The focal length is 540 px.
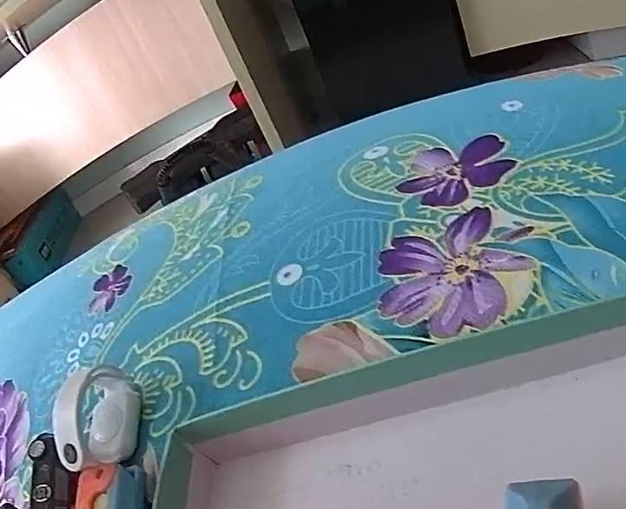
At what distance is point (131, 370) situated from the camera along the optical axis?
11.81 inches

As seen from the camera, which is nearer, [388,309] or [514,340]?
[514,340]

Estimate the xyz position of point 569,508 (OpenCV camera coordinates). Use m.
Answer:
(0.062, 0.062, 0.109)

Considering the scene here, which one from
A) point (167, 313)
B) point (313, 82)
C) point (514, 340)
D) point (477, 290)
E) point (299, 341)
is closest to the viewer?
point (514, 340)

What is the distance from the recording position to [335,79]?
1.220 metres

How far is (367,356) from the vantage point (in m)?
0.229

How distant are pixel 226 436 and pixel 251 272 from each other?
0.115 meters

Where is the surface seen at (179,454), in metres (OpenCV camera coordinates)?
(-0.059, 0.078, 0.206)

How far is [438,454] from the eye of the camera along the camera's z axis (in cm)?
17.8

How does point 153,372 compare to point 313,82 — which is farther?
point 313,82

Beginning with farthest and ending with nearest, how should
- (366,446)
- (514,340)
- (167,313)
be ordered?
(167,313) → (366,446) → (514,340)

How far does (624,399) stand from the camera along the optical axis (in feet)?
0.519

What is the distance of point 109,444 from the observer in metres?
0.248

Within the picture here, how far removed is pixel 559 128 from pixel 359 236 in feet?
0.441

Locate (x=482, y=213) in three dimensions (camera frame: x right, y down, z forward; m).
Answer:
(0.084, -0.023, 0.262)

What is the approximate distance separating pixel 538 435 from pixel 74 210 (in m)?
1.878

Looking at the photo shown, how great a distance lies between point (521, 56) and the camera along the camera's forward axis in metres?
1.300

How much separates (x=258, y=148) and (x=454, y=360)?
1258 millimetres

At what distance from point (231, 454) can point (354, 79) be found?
1.123 meters

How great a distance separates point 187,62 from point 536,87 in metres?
1.189

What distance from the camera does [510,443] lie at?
0.167 m

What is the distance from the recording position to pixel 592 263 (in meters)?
0.211

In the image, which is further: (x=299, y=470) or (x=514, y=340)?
(x=299, y=470)
